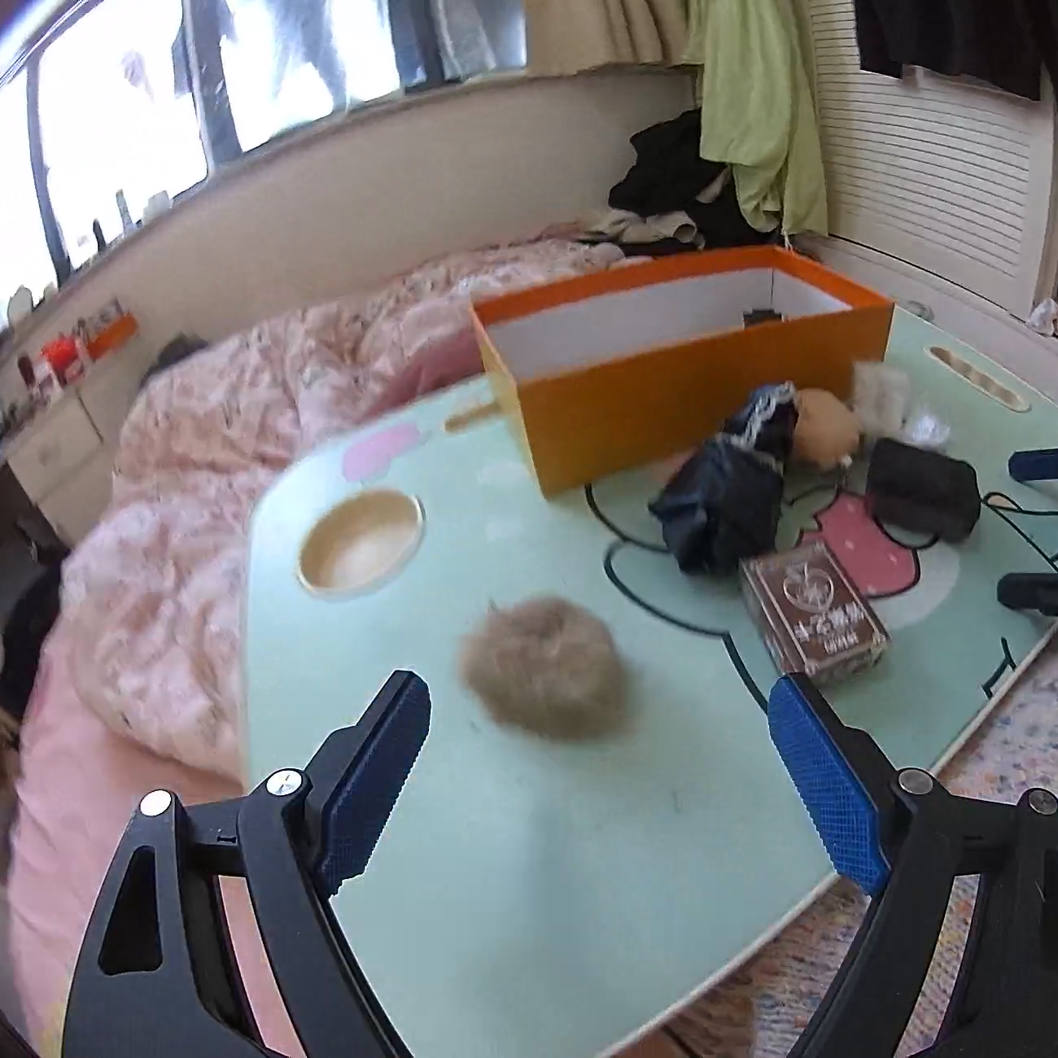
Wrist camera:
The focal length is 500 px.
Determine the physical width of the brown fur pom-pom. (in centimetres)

5.5 cm

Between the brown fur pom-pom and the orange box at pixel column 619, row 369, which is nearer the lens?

the brown fur pom-pom

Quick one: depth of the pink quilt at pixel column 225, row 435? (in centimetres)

67.1 cm

